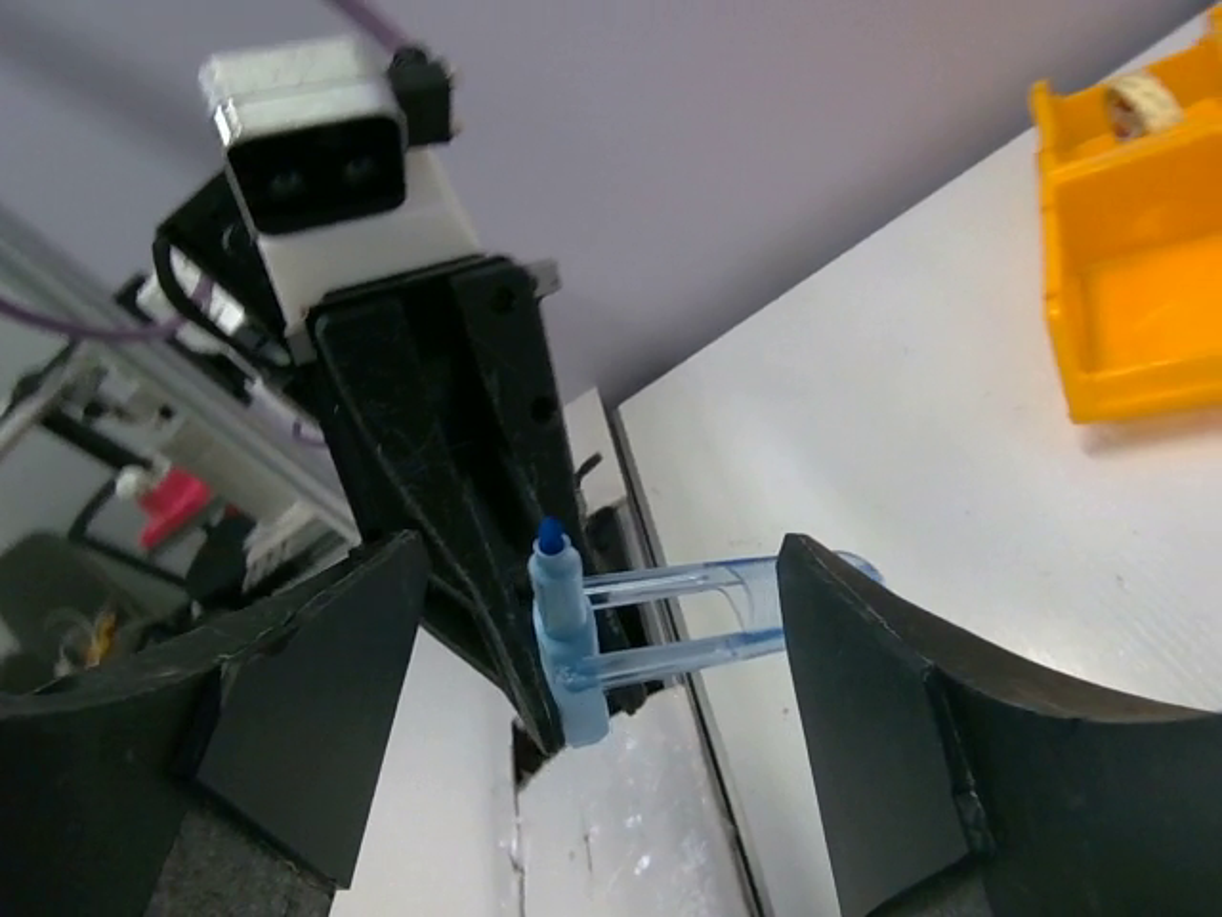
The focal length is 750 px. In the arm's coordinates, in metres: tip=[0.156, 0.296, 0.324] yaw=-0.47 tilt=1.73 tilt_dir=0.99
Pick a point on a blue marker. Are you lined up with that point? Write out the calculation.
Blue marker: at (566, 631)
Where the gripper would land if it went straight down: (702, 658)
Offset right in the picture ≈ -0.017 m
Offset up in the picture ≈ -0.003 m
Picture right, in the arm's axes = (cos(yaw), sin(yaw)) = (cos(-0.47), sin(-0.47)) = (0.892, -0.453)
Picture up, in the arm's axes = (-sin(yaw), cos(yaw)) = (0.453, 0.892)
Move = offset right × picture right + offset up × picture up = -0.017 × (0.892, -0.453) + (-0.003) × (0.453, 0.892) = (-0.017, 0.005) m
Target = tip + move = (0.156, 0.296) + (-0.017, 0.005) = (0.139, 0.301) m
Length of the move = √((-0.017)² + 0.005²) = 0.018 m
Lined up (within 0.02 m)? 0.018 < 0.02, so yes
